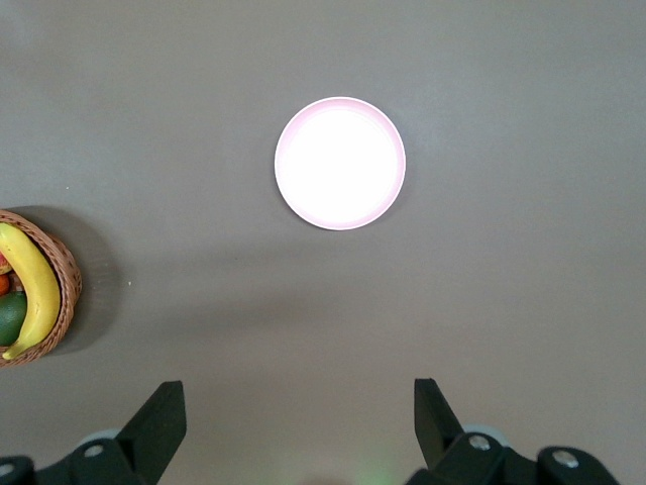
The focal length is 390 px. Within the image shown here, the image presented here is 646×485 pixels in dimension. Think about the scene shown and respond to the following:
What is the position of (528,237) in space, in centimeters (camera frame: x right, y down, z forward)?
(32.5, -1.0, 62.2)

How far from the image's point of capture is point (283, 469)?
2.268ft

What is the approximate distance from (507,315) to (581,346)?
140 millimetres

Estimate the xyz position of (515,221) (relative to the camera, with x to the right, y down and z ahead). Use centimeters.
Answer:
(30.2, -3.6, 61.8)

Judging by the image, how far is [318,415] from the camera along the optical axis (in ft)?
2.212

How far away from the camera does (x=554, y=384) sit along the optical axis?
0.660 metres

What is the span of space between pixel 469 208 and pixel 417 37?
0.270m

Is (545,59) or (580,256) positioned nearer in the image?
(545,59)

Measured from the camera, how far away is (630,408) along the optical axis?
66.5 cm

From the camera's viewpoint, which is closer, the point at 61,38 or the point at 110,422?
the point at 61,38

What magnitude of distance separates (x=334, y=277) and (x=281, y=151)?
21.6cm

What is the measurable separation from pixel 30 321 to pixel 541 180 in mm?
811

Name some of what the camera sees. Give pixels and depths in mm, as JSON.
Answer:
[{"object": "pink plate", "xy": [341, 162], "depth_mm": 596}, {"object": "banana", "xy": [31, 288], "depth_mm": 570}]

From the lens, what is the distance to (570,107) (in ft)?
1.937

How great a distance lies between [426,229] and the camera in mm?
622

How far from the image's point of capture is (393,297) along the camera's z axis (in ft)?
2.100

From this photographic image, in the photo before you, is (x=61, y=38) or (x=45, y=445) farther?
(x=45, y=445)

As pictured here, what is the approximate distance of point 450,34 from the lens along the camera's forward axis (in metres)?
0.577
